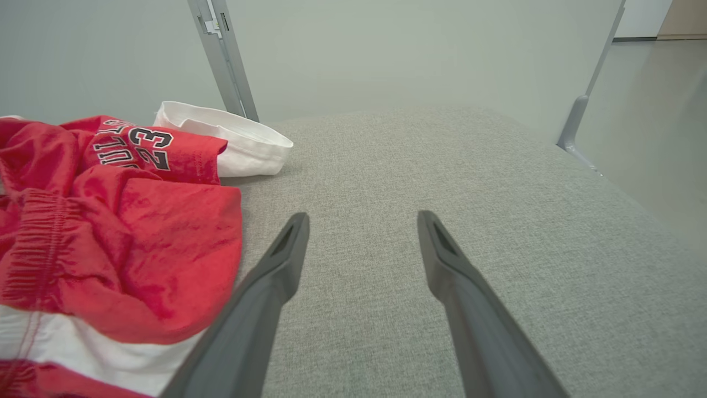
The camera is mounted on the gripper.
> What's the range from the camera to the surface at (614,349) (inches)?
5.9in.
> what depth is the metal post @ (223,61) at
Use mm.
639mm.
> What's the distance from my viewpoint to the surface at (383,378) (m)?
0.148m.
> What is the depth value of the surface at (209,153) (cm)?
22.1cm.
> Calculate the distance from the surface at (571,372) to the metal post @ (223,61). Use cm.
77.9cm.
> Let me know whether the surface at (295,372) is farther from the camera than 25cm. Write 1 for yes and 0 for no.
0
